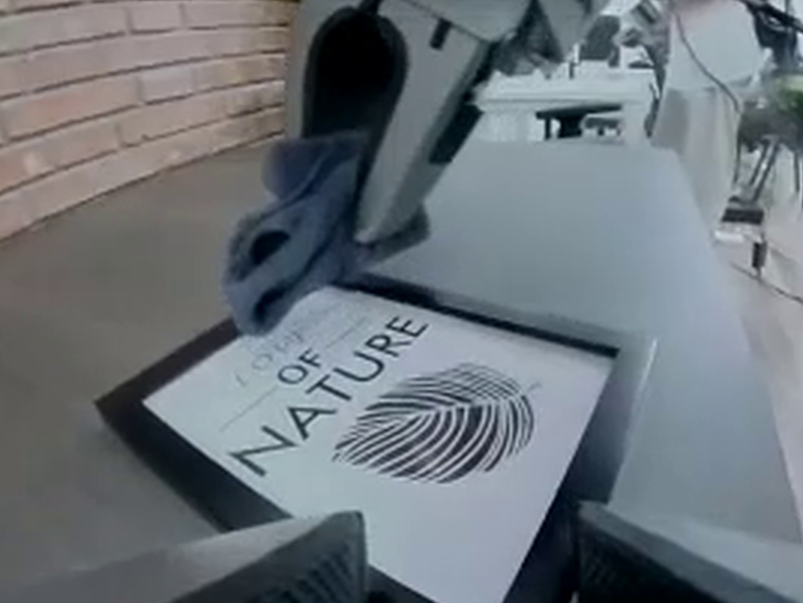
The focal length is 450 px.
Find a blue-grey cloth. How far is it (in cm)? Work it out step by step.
Pixel: (295, 247)
Edges: (267, 163), (336, 279)
Size in pixels = sqrt((336 - 267)^2 + (279 - 163)^2) = 135 px
Real size: about 5.7 cm
Depth = focal length * real size / size in pixels = 450 * 5.7 / 135 = 19.0 cm
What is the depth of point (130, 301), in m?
0.278
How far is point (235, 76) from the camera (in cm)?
80.4
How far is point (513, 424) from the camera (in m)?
0.161
